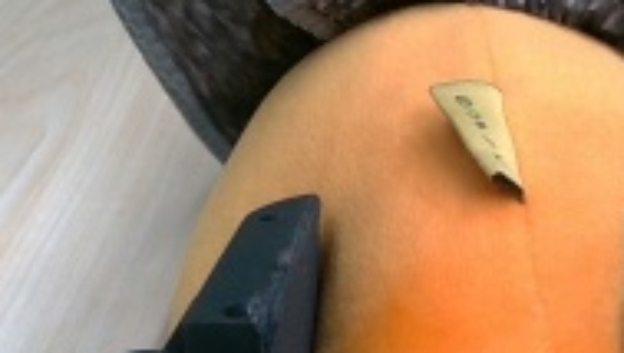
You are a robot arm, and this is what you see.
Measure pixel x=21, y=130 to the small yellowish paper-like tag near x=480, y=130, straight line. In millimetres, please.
It's about 195 mm.
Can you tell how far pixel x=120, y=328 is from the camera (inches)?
I'd say 7.9 in.
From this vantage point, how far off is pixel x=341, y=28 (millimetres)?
I'd estimate 138 mm.
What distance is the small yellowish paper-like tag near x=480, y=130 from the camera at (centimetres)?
9.1 cm, roughly.
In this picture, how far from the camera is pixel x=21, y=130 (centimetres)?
24.8 cm.
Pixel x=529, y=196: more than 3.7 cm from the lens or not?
Yes
